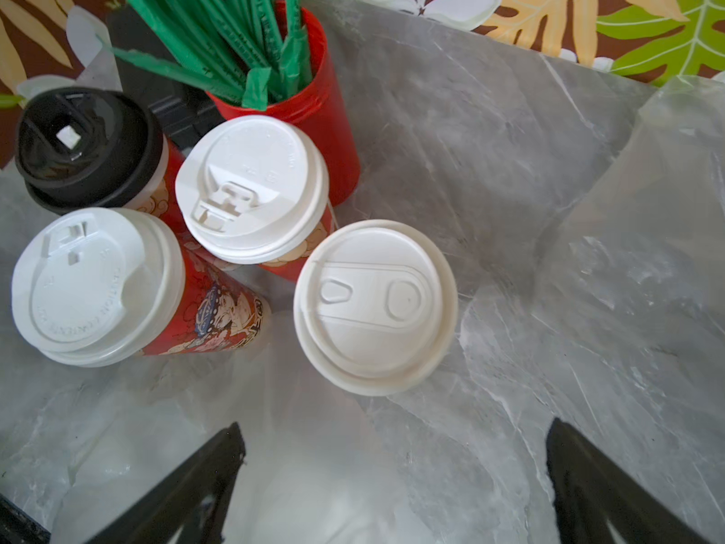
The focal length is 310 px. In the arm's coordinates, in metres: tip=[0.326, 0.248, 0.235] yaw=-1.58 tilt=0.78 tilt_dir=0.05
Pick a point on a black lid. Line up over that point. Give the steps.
Black lid: pixel (80, 146)
Spot straight below the gripper: (401, 398)
Error right in the image ≈ -0.196 m
Error up in the image ≈ 0.146 m
Image right, in the arm's axes = (cos(yaw), sin(yaw)) = (cos(-1.58), sin(-1.58)) = (-0.009, -1.000)
Image up, in the arm's axes = (-sin(yaw), cos(yaw)) = (1.000, -0.009)
Move = error right × image right + error up × image up = -0.196 × (-0.009, -1.000) + 0.146 × (1.000, -0.009) = (0.148, 0.195) m
New position = tip + move = (0.326, 0.248) + (0.148, 0.195) = (0.474, 0.443) m
Length of the move = √(0.148² + 0.195²) = 0.245 m
Lined up already (within 0.02 m)? 0.245 ≥ 0.02, so no
